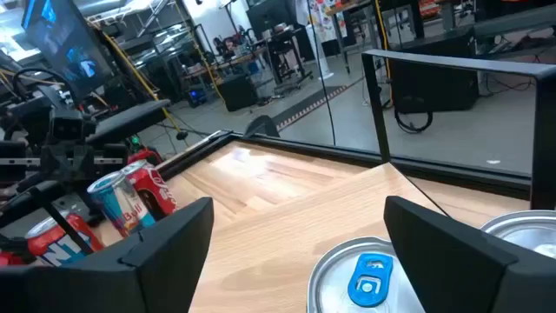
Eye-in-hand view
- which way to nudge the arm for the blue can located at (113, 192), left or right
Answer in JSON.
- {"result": "left"}
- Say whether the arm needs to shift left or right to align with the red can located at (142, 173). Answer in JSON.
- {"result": "left"}
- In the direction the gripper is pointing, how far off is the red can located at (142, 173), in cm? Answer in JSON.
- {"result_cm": 32.1}
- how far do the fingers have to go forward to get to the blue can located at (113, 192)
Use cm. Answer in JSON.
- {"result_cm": 25.6}
